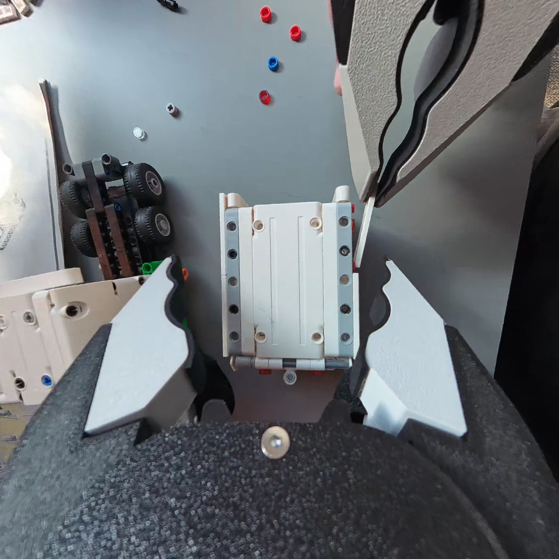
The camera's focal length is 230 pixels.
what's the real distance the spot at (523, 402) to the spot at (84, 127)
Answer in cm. approx. 52.2 centimetres
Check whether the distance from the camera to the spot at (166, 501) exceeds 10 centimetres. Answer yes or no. no
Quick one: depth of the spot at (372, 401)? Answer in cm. approx. 6.8 centimetres
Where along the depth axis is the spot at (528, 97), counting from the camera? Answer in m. approx. 0.157 metres
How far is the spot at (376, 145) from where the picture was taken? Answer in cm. approx. 10.5 centimetres
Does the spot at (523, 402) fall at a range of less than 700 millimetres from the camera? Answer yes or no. yes
